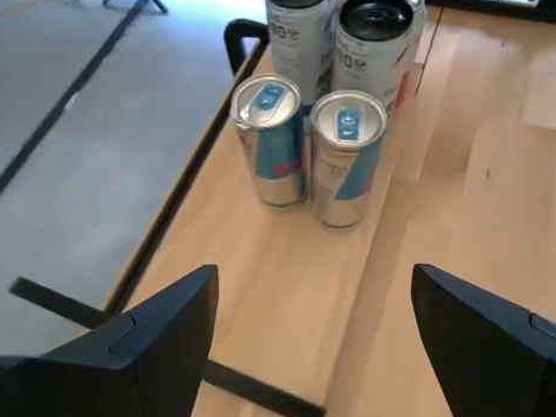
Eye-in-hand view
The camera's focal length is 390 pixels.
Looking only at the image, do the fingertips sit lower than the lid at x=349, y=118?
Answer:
yep
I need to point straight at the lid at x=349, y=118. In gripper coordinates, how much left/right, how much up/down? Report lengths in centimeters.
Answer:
4 centimeters right, 3 centimeters up
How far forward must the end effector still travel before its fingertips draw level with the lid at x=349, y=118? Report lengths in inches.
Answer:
7 inches
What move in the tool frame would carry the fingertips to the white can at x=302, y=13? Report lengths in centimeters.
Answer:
1 centimeter right, 10 centimeters up, 24 centimeters forward
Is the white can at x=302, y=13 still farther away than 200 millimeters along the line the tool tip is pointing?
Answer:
yep
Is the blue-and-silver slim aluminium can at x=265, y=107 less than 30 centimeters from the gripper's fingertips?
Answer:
yep
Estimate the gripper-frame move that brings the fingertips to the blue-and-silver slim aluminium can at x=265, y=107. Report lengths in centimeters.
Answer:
2 centimeters left, 3 centimeters up, 20 centimeters forward
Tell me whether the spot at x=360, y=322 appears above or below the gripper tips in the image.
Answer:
below
